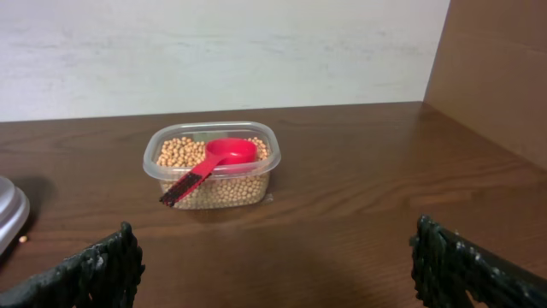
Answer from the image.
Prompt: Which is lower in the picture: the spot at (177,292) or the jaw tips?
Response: the spot at (177,292)

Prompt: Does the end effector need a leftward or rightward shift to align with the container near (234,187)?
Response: left

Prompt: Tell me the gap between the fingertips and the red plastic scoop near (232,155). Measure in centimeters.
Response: 26.7 cm

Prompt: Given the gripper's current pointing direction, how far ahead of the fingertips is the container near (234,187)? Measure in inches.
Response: 8.1 in

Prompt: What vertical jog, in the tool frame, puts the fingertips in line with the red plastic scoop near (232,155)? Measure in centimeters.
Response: down 8.0 cm

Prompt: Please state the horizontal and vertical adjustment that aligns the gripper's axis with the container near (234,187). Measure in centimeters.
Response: left 4.3 cm, then down 10.0 cm

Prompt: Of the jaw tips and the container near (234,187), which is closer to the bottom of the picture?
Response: the jaw tips

